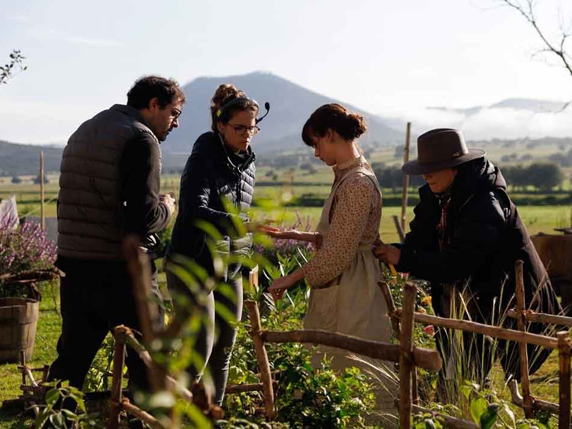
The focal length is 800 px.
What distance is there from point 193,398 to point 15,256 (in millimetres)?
7032

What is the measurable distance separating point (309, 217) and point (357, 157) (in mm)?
8255

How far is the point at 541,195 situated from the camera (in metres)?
75.4

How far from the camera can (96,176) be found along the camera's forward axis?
3.01 metres

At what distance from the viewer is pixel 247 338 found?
153 inches

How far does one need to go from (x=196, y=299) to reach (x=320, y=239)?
219 cm

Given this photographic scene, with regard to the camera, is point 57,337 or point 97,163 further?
point 57,337

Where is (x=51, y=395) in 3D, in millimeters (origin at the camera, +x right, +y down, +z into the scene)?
(-618, 477, 2108)

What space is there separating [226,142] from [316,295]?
0.81 meters

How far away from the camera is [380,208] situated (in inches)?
123

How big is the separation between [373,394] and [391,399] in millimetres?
347

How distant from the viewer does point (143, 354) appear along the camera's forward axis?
6.42 feet

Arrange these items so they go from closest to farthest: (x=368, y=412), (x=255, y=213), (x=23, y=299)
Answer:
(x=255, y=213)
(x=368, y=412)
(x=23, y=299)

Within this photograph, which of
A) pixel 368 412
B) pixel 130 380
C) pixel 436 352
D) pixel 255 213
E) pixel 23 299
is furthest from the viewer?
pixel 23 299

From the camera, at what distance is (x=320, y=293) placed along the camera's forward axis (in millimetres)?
3218

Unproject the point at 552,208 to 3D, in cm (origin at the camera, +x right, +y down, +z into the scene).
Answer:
(2051, -44, 6104)

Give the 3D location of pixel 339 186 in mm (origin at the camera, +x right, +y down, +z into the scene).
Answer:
(209, -108, 3080)

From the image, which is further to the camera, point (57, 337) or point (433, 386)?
point (57, 337)

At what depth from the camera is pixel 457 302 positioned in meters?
3.50

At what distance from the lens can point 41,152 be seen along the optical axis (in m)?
11.8

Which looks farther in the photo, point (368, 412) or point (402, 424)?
point (368, 412)

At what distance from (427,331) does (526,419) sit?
102 centimetres

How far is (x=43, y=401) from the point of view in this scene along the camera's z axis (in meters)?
3.46
